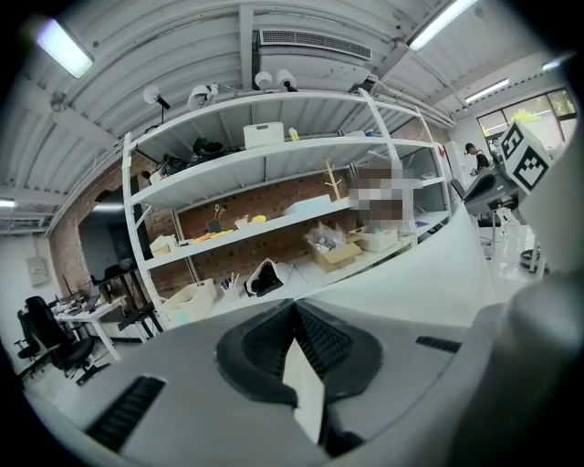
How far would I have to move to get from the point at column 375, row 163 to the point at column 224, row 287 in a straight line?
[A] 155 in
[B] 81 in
B
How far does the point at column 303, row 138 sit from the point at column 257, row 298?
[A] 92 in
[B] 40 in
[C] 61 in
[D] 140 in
C
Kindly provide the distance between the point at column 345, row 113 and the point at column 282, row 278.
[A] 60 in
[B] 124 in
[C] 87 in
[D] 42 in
A
